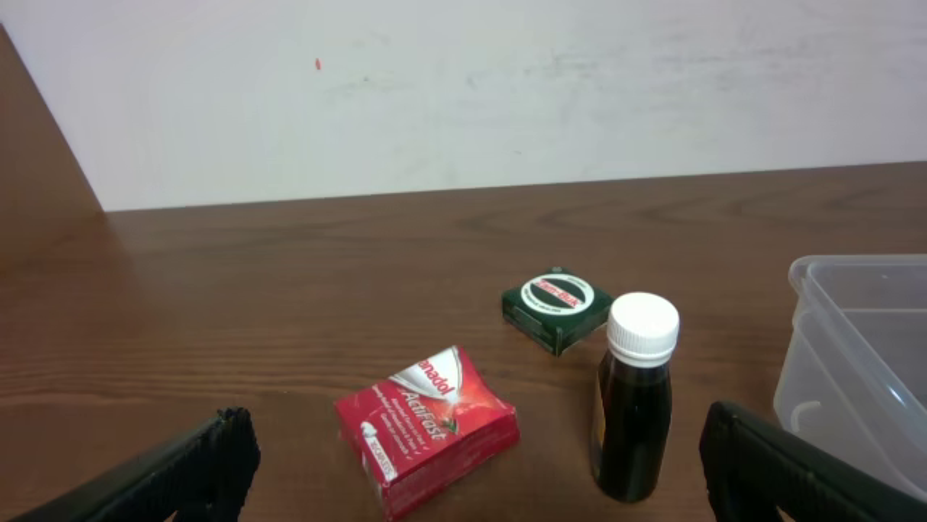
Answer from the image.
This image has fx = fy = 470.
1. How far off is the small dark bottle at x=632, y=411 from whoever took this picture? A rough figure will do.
I'd estimate 22 cm.
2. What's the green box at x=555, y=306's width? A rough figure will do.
Somewhere near 6 cm.
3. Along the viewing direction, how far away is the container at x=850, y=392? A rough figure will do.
Somewhere near 20 cm.
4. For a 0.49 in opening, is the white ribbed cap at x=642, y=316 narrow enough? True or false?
False.
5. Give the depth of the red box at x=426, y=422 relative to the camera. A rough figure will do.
Approximately 26 cm.
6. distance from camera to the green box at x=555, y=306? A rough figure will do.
Looks like 36 cm.
